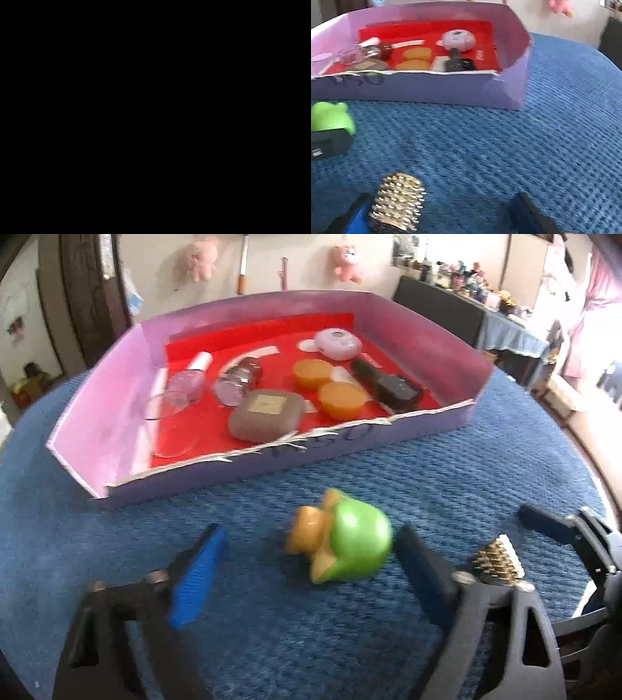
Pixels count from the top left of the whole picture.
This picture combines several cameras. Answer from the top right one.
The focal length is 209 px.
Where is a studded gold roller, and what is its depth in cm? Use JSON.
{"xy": [397, 215], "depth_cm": 9.7}
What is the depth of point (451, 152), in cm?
15.2
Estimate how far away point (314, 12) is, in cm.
295.5
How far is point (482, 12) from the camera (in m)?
0.30
